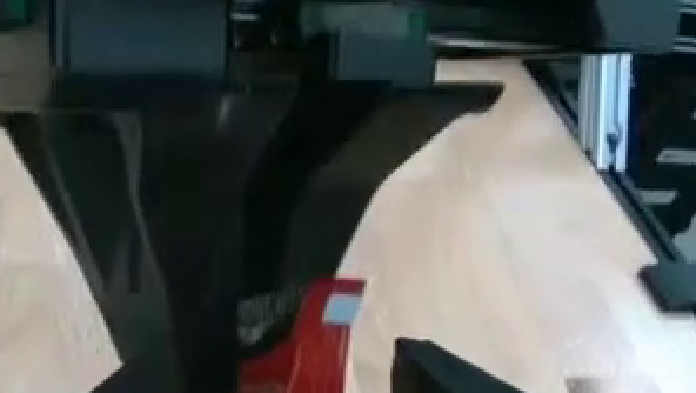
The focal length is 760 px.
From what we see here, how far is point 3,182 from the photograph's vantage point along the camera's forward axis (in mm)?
317

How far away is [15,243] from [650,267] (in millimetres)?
304

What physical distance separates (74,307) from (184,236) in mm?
199

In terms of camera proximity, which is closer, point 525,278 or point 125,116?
point 125,116

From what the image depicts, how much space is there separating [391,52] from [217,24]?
31 mm

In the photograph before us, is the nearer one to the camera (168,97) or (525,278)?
(168,97)

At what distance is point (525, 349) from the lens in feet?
1.13

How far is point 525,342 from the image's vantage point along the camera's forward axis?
349 millimetres

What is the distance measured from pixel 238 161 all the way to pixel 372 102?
0.02 m

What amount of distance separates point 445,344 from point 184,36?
10.31 inches

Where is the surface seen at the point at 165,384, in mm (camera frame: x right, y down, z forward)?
(-21, 22, 86)

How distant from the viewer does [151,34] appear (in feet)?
0.29

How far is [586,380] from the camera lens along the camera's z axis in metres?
0.34

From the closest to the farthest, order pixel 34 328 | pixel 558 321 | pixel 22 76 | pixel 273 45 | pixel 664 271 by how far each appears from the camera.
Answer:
pixel 22 76 < pixel 273 45 < pixel 34 328 < pixel 558 321 < pixel 664 271

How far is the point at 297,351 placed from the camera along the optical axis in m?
0.11

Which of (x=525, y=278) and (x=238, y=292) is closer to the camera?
(x=238, y=292)

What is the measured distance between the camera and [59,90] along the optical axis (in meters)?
0.09

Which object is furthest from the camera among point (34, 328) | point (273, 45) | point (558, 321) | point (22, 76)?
point (558, 321)

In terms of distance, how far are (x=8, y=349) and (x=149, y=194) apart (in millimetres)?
193

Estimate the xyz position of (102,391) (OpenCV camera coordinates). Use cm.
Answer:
(-2.8, 2.2, 8.2)

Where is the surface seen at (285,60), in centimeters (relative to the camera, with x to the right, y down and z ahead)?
(-1.0, -2.0, 11.3)

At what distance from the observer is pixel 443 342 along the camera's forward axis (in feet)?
1.09

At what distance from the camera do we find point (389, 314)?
33.5 cm
